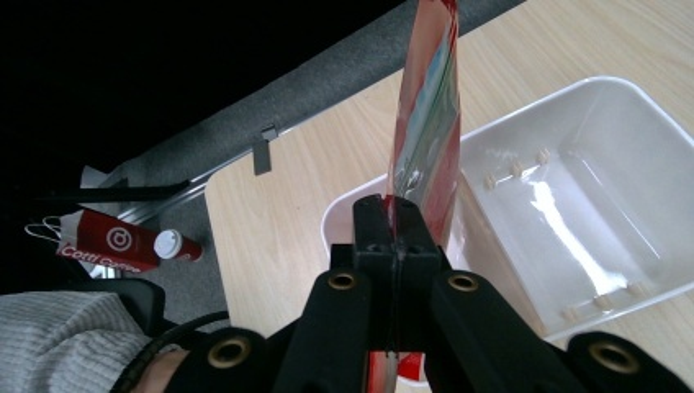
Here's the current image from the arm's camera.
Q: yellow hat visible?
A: No
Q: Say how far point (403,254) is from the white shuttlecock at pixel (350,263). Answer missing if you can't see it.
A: missing
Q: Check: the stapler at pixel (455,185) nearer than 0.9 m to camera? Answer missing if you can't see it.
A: missing
